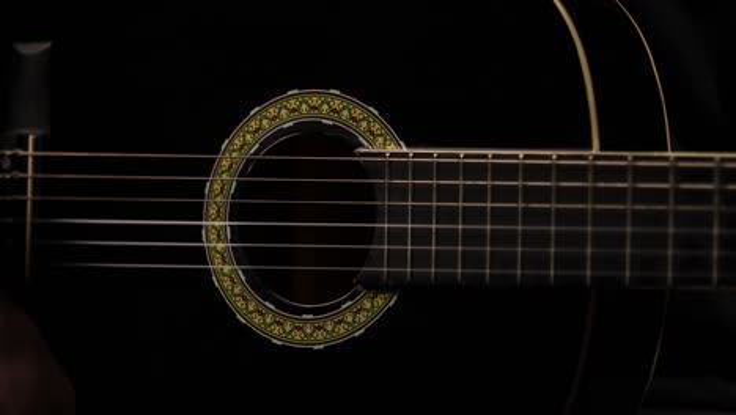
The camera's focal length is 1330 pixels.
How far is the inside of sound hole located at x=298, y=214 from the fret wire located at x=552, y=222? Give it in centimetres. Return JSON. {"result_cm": 12.3}
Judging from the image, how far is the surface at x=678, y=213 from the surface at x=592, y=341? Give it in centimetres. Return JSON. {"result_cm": 7.0}
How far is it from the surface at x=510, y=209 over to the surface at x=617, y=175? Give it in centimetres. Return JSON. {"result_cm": 4.9}
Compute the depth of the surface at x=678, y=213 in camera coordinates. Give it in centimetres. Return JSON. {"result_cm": 58.6}
